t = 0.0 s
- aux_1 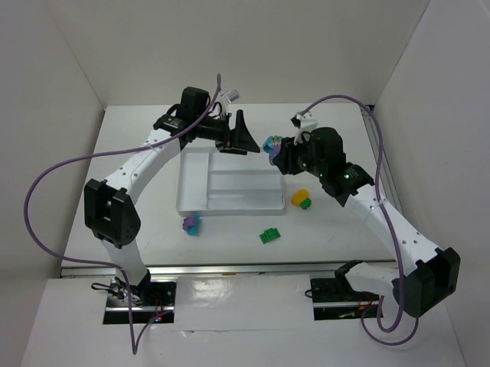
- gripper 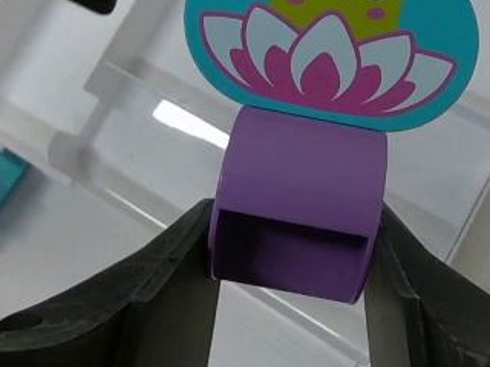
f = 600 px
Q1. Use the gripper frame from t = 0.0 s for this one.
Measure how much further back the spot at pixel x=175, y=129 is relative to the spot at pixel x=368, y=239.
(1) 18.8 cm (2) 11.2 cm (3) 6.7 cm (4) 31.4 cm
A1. (4)

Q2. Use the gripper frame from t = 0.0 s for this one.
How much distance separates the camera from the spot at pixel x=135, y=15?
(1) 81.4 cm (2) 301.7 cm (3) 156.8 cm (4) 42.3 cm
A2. (4)

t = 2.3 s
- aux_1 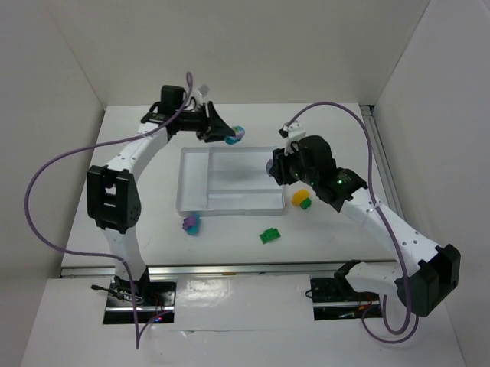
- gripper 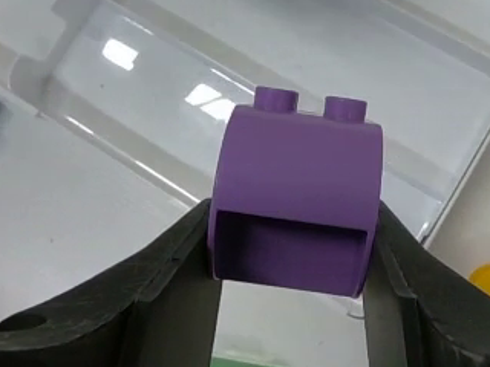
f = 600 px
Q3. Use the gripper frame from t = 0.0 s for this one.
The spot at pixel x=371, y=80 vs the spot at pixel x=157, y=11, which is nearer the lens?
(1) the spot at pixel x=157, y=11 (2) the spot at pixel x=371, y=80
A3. (2)

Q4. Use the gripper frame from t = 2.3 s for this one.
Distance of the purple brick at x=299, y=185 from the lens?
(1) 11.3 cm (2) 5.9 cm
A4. (1)

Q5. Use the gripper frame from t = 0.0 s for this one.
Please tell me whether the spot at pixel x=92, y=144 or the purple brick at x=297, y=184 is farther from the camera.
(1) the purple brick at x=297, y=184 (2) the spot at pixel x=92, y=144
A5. (2)

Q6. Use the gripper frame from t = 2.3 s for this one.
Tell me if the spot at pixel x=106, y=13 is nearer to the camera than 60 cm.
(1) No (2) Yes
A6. (2)

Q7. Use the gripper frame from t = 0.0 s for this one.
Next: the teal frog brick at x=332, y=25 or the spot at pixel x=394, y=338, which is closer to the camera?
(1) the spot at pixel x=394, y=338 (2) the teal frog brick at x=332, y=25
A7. (1)

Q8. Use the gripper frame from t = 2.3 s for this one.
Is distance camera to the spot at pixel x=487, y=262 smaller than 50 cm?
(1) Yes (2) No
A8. (1)

